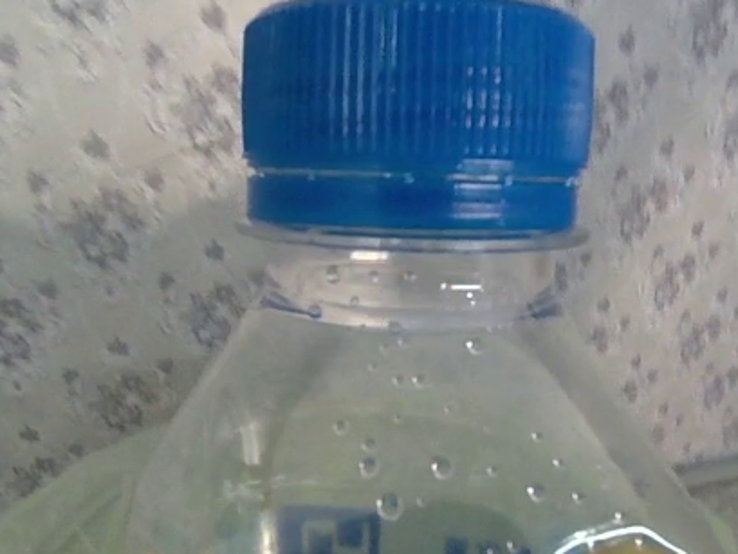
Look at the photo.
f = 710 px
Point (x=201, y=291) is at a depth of 42 cm.
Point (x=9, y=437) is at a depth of 45 cm.
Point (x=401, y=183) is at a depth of 9 cm.
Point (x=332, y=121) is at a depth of 9 cm.
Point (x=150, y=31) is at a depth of 34 cm.
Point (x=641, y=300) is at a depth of 54 cm.
